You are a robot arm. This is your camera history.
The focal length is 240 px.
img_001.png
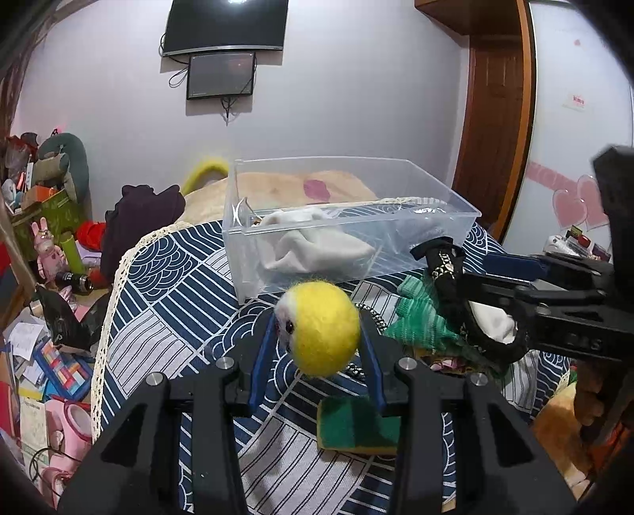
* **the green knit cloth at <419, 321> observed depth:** 16.6 cm
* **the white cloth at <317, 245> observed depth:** 18.7 cm
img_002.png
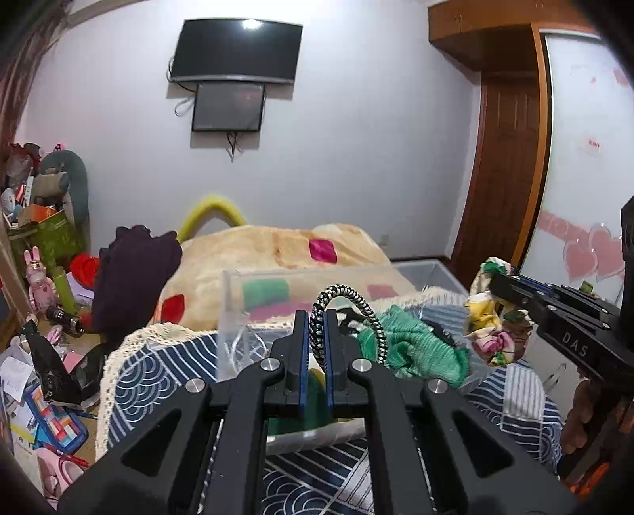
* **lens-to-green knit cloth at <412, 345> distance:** 16.6 cm
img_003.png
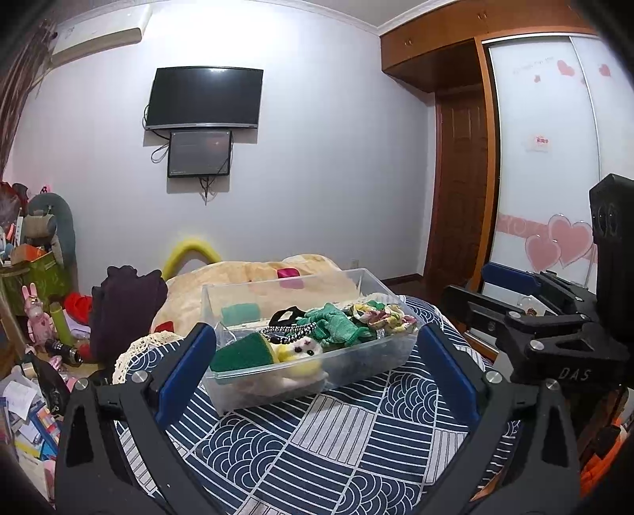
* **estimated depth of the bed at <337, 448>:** 18.7 cm
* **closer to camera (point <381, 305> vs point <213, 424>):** point <213, 424>
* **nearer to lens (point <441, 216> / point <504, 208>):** point <504, 208>
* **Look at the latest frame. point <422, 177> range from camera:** 216.1 cm
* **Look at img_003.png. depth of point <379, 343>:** 24.1 cm
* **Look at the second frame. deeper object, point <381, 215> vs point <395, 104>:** point <381, 215>
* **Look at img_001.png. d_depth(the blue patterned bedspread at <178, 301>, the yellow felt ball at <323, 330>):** 9.8 cm
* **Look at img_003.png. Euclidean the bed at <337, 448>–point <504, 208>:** 141.5 cm
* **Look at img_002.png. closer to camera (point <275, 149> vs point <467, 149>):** point <275, 149>
